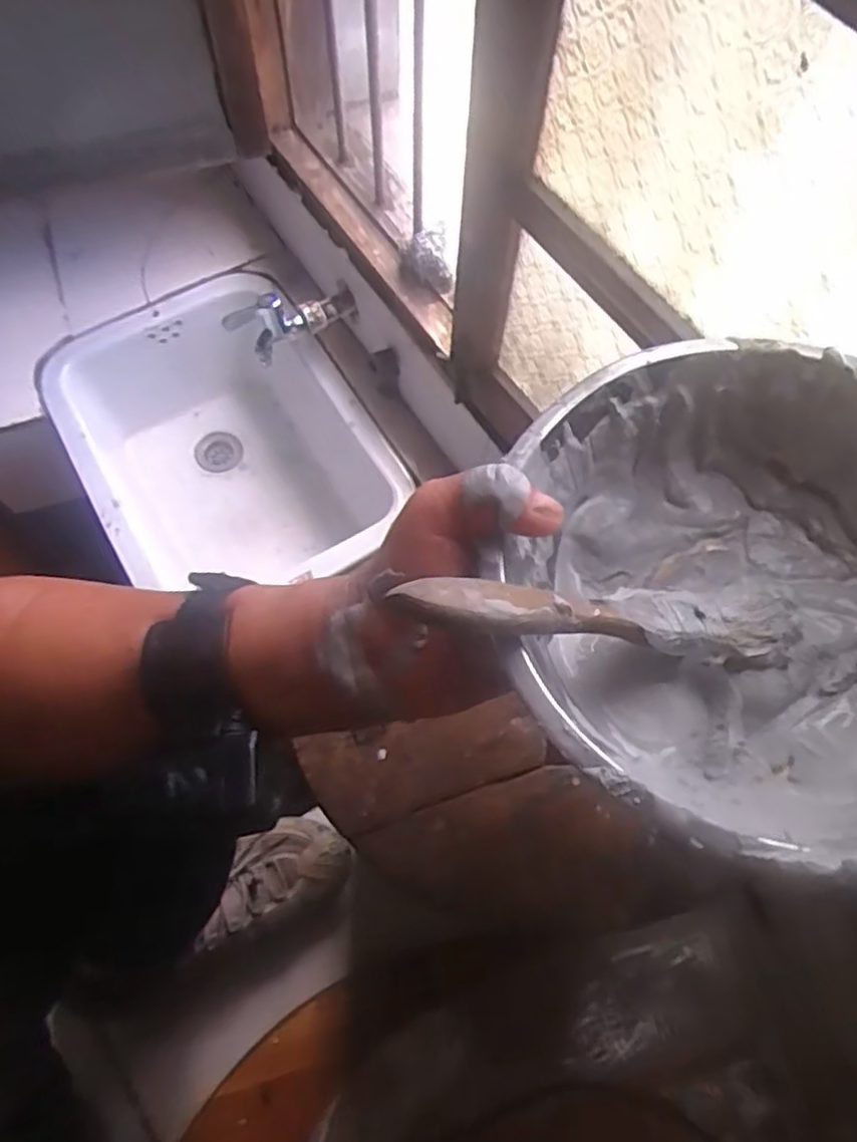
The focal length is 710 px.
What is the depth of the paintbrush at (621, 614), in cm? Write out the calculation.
Opposite edges: (401, 583), (795, 638)
Real size across the line of sight ≈ 14.3 cm
Size in pixels = √((795 - 401)² + (638 - 583)²) = 398 px
Depth = focal length × real size / size in pixels = 710 × 14.3 / 398 = 25.5 cm
